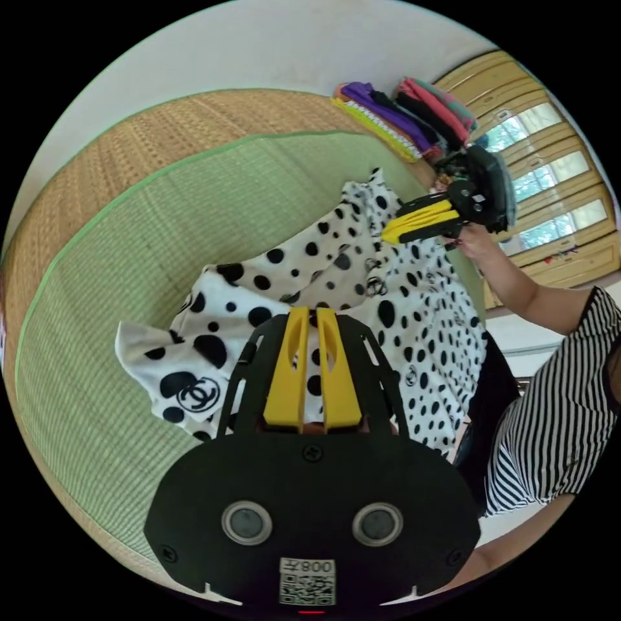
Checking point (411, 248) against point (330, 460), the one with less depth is point (330, 460).
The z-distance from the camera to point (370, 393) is 70 millimeters.
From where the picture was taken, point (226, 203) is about 167 millimeters away.
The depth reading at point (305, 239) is 200 millimeters.
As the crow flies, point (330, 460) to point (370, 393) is 34 millimeters.
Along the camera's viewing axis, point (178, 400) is 110 millimeters out.
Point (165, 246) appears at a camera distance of 135 millimeters.
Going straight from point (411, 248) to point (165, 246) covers 365 millimeters.
